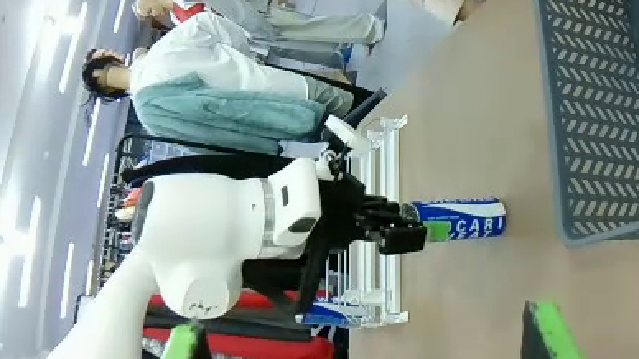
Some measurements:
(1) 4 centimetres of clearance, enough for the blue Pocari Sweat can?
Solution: no
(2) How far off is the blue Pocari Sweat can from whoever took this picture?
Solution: The camera is 72.4 centimetres from the blue Pocari Sweat can.
